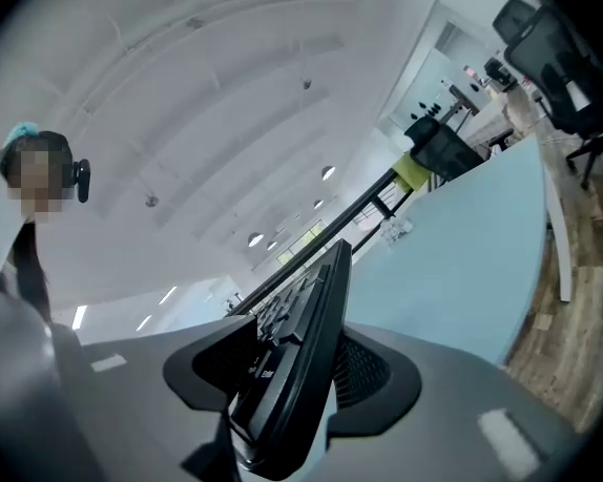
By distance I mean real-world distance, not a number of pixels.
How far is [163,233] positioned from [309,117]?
14.798 ft

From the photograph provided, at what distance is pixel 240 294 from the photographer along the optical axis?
5018 millimetres

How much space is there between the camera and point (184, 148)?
201.0 cm

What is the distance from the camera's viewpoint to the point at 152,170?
180.9cm

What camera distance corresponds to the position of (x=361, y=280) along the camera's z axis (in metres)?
0.614

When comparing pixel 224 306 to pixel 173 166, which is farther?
pixel 224 306

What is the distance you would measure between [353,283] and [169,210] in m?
3.711

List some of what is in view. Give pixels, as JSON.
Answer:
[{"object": "keyboard", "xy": [299, 368]}]

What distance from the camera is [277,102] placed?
8.402ft

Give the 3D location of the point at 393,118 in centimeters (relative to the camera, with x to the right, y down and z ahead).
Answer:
(281.6, -367.8, 373.7)

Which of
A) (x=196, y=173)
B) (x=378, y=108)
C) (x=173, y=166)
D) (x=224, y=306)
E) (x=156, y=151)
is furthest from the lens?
(x=224, y=306)

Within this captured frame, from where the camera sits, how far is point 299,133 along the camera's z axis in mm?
3780

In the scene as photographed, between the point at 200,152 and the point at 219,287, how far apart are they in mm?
4372

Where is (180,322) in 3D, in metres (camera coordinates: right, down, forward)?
(-4.314, 2.967, 4.402)

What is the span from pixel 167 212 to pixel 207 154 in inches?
58.54

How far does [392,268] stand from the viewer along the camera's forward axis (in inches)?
19.97

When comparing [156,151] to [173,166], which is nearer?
[156,151]

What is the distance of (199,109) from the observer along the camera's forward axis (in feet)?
5.547
